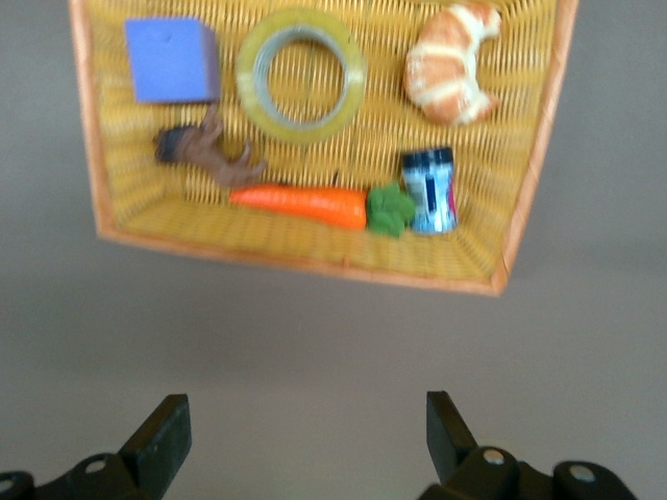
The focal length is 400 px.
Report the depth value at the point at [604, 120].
38.9 centimeters.

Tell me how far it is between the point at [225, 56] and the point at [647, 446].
67.0 centimeters.

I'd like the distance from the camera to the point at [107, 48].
33.8 centimeters.

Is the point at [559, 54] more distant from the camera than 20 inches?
No.

